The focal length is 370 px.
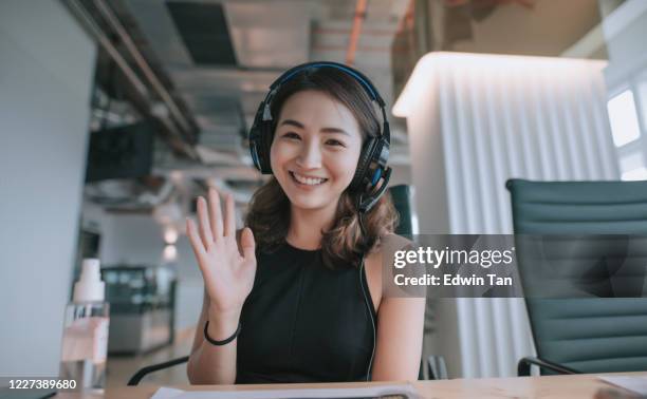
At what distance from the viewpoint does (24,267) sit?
2098 mm

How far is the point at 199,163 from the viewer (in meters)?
5.25

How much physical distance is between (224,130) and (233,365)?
14.2 feet

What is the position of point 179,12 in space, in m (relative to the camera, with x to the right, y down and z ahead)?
(-1.00, -1.30, 2.55)

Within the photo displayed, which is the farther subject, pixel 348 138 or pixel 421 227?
pixel 421 227

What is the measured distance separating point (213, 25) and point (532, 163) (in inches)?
94.9

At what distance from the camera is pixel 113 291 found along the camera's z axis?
4.25 metres

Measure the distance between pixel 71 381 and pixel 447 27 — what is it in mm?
1703

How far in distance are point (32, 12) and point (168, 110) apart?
1830mm

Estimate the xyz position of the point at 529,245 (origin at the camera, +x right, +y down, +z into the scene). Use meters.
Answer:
(0.35, 0.08, 0.62)

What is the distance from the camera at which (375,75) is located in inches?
133

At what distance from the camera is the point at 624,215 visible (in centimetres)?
80

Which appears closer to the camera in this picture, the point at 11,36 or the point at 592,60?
the point at 592,60

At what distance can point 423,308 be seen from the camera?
699 millimetres

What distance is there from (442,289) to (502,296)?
0.10 metres

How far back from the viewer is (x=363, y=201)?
29.6 inches

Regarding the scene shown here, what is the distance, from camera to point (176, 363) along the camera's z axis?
817 millimetres

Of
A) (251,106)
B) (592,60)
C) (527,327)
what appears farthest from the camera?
(251,106)

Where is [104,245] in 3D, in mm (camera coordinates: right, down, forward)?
(-4647, 974, 7785)

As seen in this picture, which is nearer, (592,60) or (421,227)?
(592,60)

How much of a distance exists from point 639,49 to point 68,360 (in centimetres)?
110

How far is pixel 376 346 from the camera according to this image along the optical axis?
688 millimetres

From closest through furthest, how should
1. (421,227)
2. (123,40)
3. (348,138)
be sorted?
(348,138), (421,227), (123,40)
